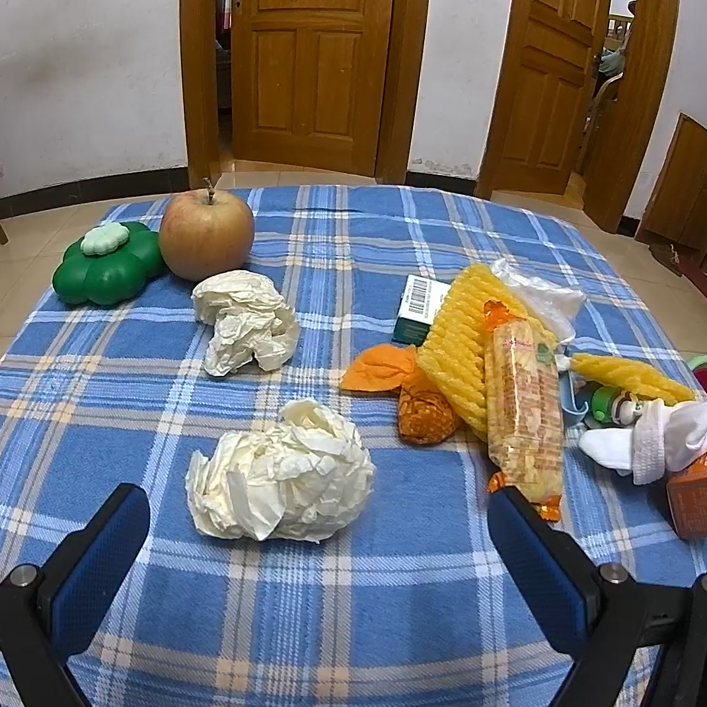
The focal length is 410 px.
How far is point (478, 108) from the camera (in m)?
1.416
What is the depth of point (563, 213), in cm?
187.8
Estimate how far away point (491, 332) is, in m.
0.186
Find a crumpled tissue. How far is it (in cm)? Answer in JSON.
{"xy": [280, 480], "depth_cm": 12.7}
